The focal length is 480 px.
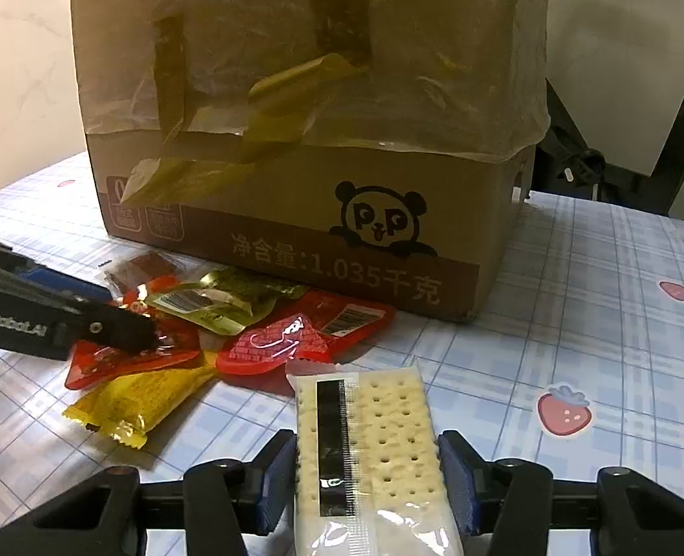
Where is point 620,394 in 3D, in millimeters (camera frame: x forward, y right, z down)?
(187, 123, 49)

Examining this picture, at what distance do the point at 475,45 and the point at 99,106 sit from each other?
0.246 meters

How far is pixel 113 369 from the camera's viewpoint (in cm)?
19.2

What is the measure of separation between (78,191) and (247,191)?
0.314m

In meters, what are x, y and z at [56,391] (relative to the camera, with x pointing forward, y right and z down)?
(0.201, -0.138, 0.051)

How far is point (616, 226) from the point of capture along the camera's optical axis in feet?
1.160

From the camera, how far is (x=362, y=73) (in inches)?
7.73

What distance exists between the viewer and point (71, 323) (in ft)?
0.514

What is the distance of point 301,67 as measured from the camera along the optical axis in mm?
181

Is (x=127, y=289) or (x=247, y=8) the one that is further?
(x=127, y=289)

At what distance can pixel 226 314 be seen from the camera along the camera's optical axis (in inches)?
8.94

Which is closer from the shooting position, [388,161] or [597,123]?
[388,161]

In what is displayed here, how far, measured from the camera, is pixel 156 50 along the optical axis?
0.243 meters

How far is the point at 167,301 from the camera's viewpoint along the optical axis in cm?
22.8

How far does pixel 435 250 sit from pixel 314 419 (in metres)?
0.110

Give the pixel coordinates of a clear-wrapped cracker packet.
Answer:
(369, 432)

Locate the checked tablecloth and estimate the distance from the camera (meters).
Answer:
(662, 380), 0.192 meters

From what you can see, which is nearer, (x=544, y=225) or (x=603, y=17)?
(x=544, y=225)

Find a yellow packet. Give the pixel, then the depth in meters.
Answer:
(142, 399), 0.179 meters

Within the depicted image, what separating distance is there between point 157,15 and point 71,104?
0.995m
